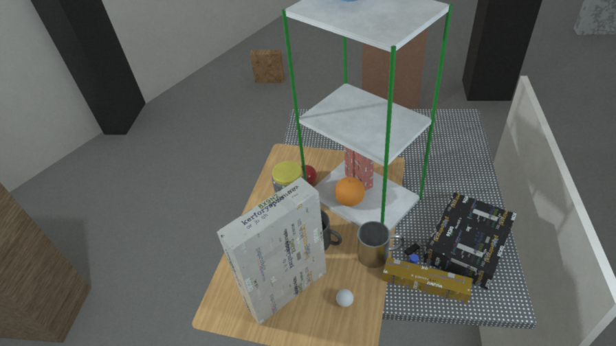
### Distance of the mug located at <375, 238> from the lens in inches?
43.3

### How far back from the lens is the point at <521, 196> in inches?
52.7

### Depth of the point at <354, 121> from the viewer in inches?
40.2

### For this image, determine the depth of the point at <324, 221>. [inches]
44.3

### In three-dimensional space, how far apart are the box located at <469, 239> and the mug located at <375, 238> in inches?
8.9

